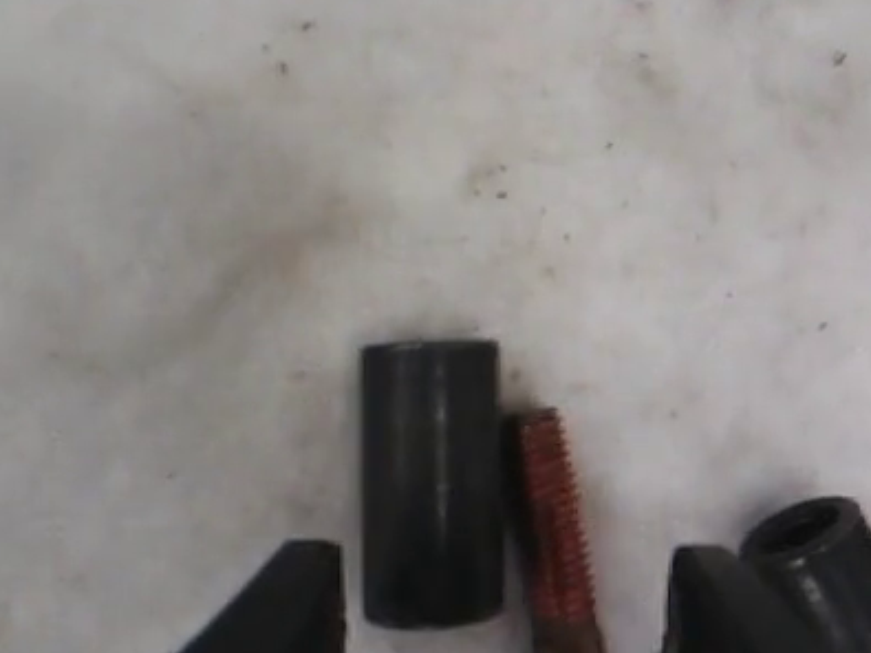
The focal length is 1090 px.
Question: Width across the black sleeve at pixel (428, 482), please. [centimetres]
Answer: 1.7 cm

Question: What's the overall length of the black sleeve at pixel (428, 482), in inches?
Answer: 1.3 in

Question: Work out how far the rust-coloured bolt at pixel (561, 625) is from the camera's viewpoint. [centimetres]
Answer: 13.9 cm

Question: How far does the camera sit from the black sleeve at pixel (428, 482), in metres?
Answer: 0.129 m

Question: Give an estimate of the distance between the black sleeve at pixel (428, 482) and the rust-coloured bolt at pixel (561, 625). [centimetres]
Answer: 2.7 cm

